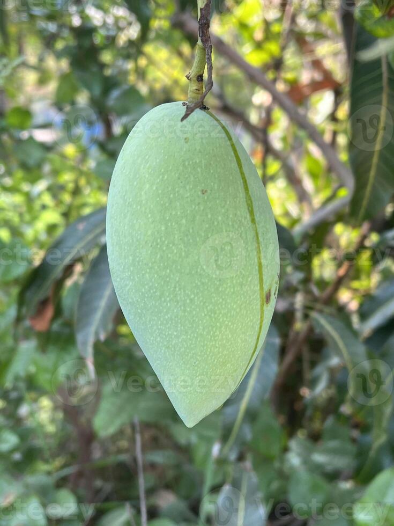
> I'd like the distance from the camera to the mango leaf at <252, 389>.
approx. 47.6cm
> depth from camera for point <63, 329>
approx. 51.4cm
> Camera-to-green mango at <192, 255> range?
approx. 30.2cm
